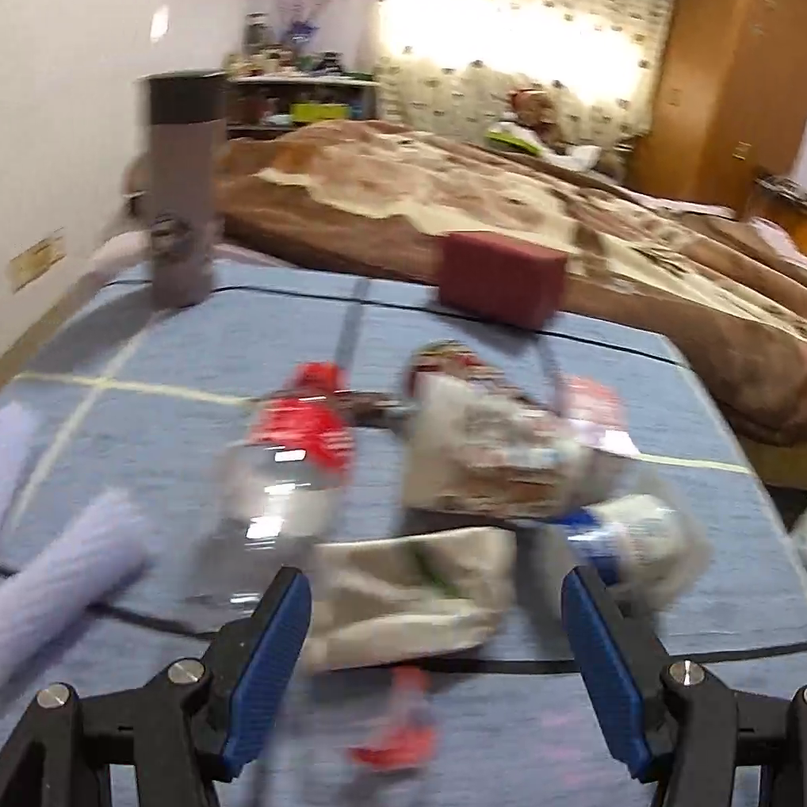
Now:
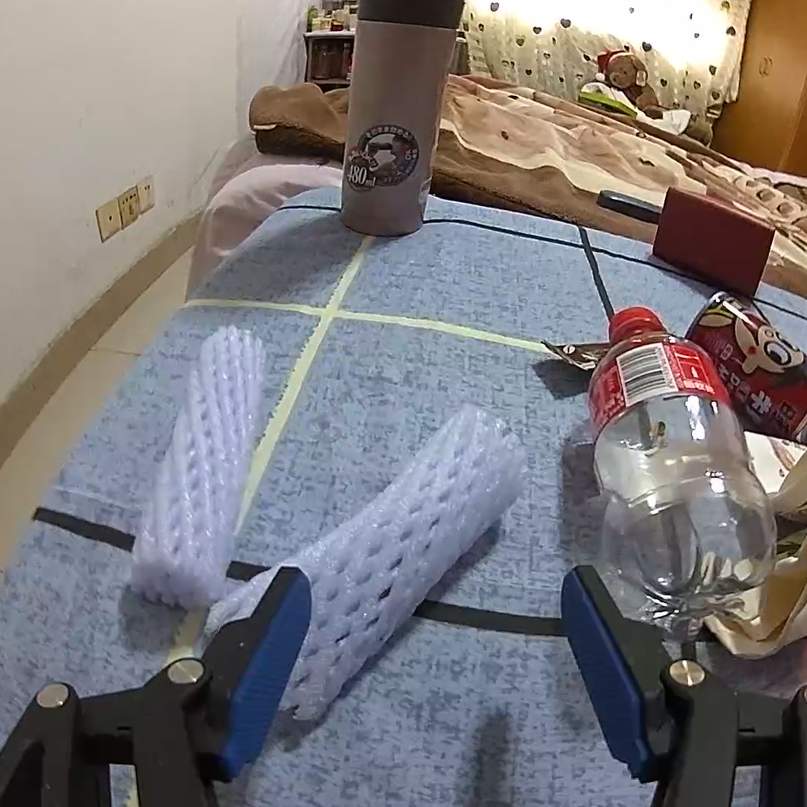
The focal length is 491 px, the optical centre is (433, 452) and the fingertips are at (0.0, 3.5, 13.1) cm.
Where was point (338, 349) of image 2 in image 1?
[95, 414]
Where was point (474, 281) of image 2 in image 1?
[223, 346]
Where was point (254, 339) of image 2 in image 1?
[33, 410]
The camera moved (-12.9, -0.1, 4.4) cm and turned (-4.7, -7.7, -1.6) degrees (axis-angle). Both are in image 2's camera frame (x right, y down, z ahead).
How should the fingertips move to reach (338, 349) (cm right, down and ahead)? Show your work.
In image 1: (95, 414)
Lens distortion: too large to triangulate
Depth ~ 23.1 cm
Right of the camera ~ -4.6 cm
Down from the camera ~ -5.0 cm
Offset = (right, down, depth) - fingertips = (-4.6, -5.0, 23.1) - (0.0, 3.5, 13.1) = (-4.6, -8.5, 10.0) cm
Would the fingertips close on that exact spot? no
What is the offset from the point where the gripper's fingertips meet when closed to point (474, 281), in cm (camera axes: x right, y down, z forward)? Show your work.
In image 1: (223, 346)
Lens distortion: too large to triangulate
Depth ~ 29.1 cm
Right of the camera ~ 2.5 cm
Down from the camera ~ -10.6 cm
Offset = (right, down, depth) - fingertips = (2.5, -10.6, 29.1) - (0.0, 3.5, 13.1) = (2.5, -14.1, 16.0) cm
Would the fingertips close on that exact spot? no
